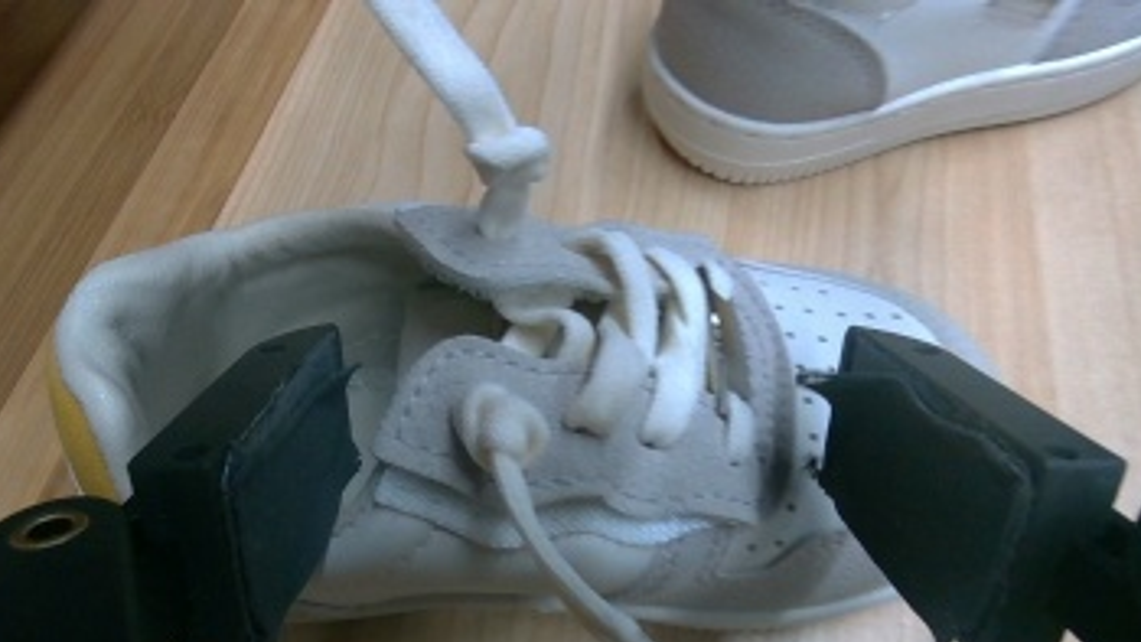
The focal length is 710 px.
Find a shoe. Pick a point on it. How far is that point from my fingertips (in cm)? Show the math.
Where the fingertips would meet: pixel (608, 431), depth ≈ 11.2 cm
Shoe: pixel (790, 86), depth ≈ 17.1 cm
Forward = object depth - fingertip depth = 17.1 - 11.2 = 5.9 cm
Right of the fingertips ≈ 5.0 cm
Down from the fingertips ≈ -8.1 cm
Total distance = √(forward² + right² + down²) = √(5.9² + 5.0² + (-8.1)²) = 11.2 cm
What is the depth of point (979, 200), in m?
0.184
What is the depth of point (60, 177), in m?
0.207
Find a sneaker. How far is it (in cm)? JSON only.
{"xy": [588, 422], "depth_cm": 10.1}
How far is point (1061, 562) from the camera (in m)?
0.073
